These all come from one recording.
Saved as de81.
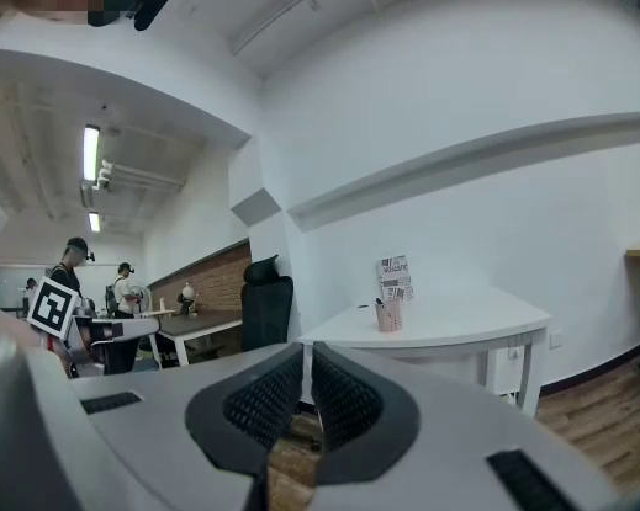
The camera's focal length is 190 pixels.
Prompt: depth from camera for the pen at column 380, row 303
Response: The pen at column 380, row 303 sits 1.9 ft from the camera.

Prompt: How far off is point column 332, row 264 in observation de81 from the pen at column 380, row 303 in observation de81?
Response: The distance from the pen at column 380, row 303 in observation de81 to point column 332, row 264 in observation de81 is 2.4 ft.

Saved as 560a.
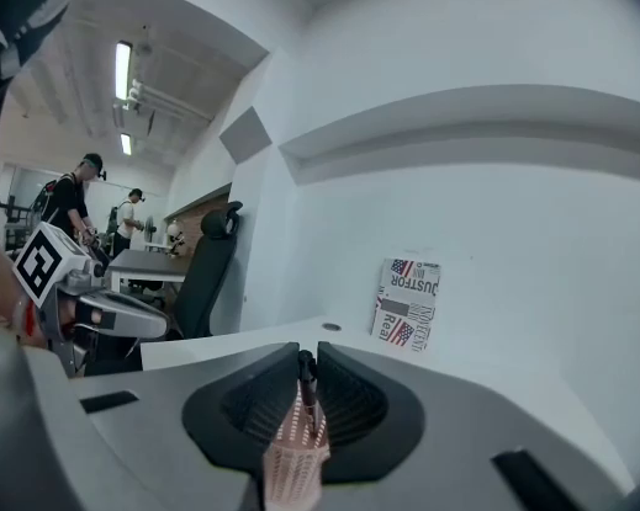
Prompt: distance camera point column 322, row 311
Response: Measured from the camera, point column 322, row 311 is 2.5 ft away.

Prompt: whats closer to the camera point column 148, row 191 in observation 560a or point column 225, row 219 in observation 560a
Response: Of point column 148, row 191 in observation 560a and point column 225, row 219 in observation 560a, nearest the camera position is point column 225, row 219 in observation 560a.

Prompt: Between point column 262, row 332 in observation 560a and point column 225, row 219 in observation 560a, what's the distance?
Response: Straight-line distance, point column 262, row 332 in observation 560a to point column 225, row 219 in observation 560a: 1.6 ft.

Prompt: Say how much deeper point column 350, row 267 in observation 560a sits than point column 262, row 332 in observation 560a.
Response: Measured from the camera, point column 350, row 267 in observation 560a sits behind point column 262, row 332 in observation 560a by 0.7 ft.

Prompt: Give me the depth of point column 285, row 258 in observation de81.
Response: The z-distance from the camera to point column 285, row 258 in observation de81 is 4.2 ft.

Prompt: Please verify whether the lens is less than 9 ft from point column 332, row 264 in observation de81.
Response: yes

